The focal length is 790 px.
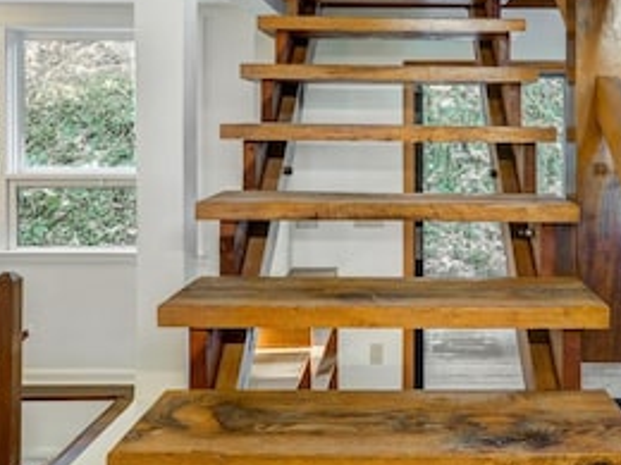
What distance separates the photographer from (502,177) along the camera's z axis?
2037 millimetres

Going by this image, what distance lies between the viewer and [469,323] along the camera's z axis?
140 centimetres

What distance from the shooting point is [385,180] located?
4.16 metres

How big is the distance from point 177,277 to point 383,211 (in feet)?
1.92

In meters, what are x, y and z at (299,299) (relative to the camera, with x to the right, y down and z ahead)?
(-0.02, 0.12, 1.48)

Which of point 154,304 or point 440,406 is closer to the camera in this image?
point 440,406

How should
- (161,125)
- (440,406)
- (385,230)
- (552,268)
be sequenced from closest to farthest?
(440,406) → (552,268) → (161,125) → (385,230)

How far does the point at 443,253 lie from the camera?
429cm

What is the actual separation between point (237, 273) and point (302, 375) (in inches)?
41.1

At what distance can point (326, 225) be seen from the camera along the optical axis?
413 cm

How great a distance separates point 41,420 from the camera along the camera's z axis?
15.9ft

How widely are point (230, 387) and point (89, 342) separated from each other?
3.53m

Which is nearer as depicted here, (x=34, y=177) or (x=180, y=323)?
(x=180, y=323)

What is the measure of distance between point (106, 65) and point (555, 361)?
399 centimetres

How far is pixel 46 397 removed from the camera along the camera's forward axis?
4784mm

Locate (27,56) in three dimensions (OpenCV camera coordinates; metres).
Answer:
(-1.71, -1.09, 4.88)

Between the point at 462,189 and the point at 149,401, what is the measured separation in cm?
273

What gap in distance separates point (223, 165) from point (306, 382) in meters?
1.73

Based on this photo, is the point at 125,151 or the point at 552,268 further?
the point at 125,151

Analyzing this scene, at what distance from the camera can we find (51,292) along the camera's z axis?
4826 millimetres

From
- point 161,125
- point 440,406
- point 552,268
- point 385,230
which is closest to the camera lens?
point 440,406

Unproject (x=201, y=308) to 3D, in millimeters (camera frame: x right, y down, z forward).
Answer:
(-184, 127, 1429)

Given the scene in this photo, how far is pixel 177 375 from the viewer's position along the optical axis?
1992 millimetres
